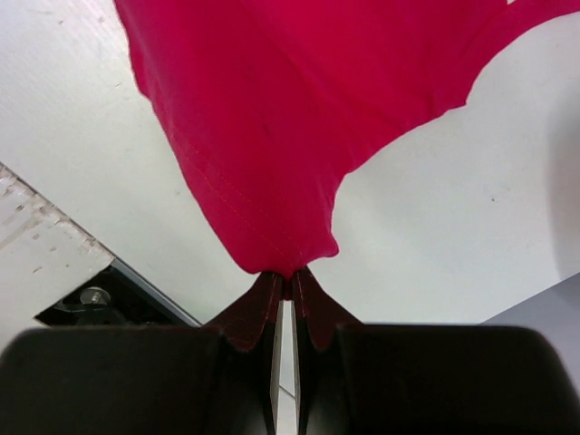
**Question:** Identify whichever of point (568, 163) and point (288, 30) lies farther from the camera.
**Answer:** point (568, 163)

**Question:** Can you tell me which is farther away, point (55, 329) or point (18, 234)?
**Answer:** point (18, 234)

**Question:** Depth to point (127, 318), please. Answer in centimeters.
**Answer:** 37.4 cm

